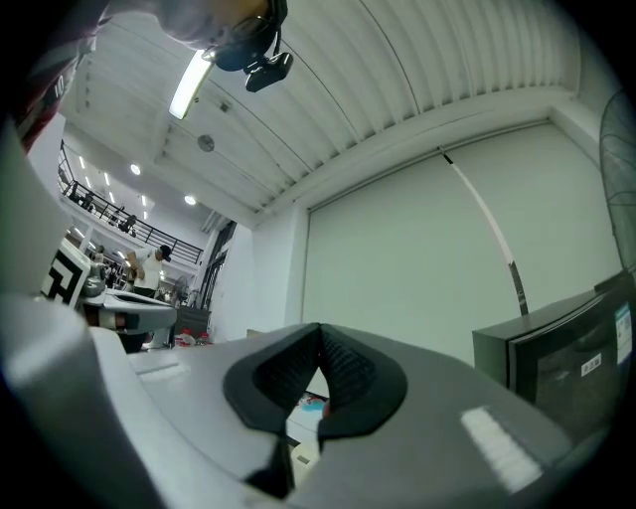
For this image, determine the depth of the spot at pixel column 389, row 217. In metres, please. Answer in JSON. Answer: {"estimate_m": 1.23}
Say whether the spot at pixel column 441, row 312 is located less than 0.3 m from the camera that shot this. Answer in JSON. Answer: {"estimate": false}
does the spot at pixel column 249, row 182 sit closer to the lens than the spot at pixel column 183, row 205 does
Answer in JSON. Answer: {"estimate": true}
